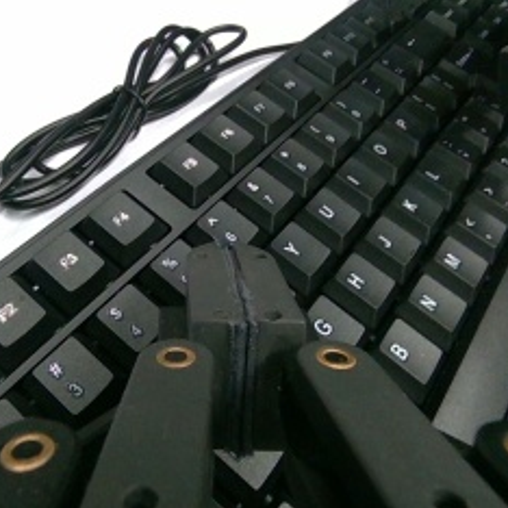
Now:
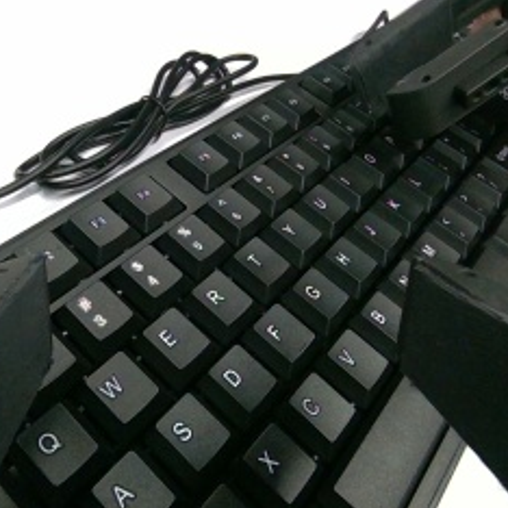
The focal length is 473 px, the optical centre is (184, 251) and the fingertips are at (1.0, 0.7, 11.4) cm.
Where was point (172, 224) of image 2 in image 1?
[155, 253]
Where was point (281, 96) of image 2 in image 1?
[275, 78]
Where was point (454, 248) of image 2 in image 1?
[481, 255]
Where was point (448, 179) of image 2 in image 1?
[469, 167]
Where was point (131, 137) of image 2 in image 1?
[106, 138]
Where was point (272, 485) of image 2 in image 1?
out of view
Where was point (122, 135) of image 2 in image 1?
[96, 135]
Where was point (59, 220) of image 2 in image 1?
[21, 260]
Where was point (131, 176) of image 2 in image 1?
[104, 196]
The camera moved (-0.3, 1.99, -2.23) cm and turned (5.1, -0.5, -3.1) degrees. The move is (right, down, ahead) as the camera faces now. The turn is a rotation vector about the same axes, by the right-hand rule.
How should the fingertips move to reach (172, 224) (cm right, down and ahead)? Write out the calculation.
Same point in image 1: (155, 253)
Lens distortion: small
Without the rotation = (155, 253) rotated by (-5.1, 0.5, 3.1) degrees = (158, 294)
Disparity in y = 294 - 224 = 70 px
Pixels from centre = 294 - 251 = 43 px
Depth = (focal length × move down - pixels from centre × move ahead) / disparity = (473 × 1.99 - 43 × (-2.23)) / 70 = (941.27 - (-95.89)) / 70 = 1037.16 / 70 = 14.8 cm
Right of the camera = (x - centre x) × depth / focal length = (172 - 184) × 14.8 / 473 = -0.4 cm
Down from the camera = (y - centre y) × depth / focal length = (224 - 251) × 14.8 / 473 = -0.8 cm
Offset = (right, down, depth) - fingertips = (-0.4, -0.8, 14.8) - (1.0, 0.7, 11.4) = (-1.4, -1.5, 3.4) cm
Between the fingers? no
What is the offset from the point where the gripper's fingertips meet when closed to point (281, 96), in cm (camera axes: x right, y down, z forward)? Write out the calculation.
Same point in image 1: (275, 78)
Lens distortion: small
Without the rotation = (275, 78) rotated by (-5.1, 0.5, 3.1) degrees = (285, 129)
Disparity in y = 129 - 96 = 33 px
Pixels from centre = 129 - 251 = -122 px
Depth = (focal length × move down - pixels from centre × move ahead) / disparity = (473 × 1.99 - (-122) × (-2.23)) / 33 = (941.27 - 272.06) / 33 = 669.21 / 33 = 20.3 cm
Right of the camera = (x - centre x) × depth / focal length = (281 - 184) × 20.3 / 473 = 4.2 cm
Down from the camera = (y - centre y) × depth / focal length = (96 - 251) × 20.3 / 473 = -6.7 cm
Offset = (right, down, depth) - fingertips = (4.2, -6.7, 20.3) - (1.0, 0.7, 11.4) = (3.2, -7.4, 8.9) cm
Between the fingers? no
